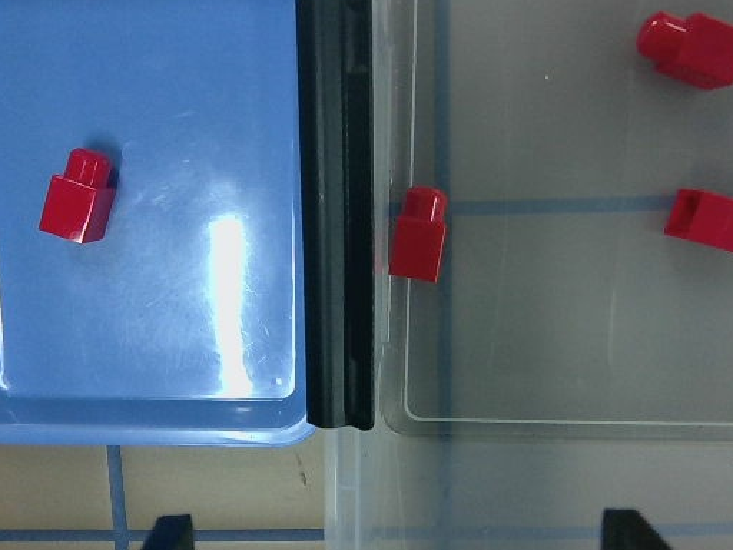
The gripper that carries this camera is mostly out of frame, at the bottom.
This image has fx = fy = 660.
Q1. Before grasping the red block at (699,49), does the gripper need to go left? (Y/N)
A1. N

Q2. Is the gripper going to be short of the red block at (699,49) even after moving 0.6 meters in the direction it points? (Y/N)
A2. N

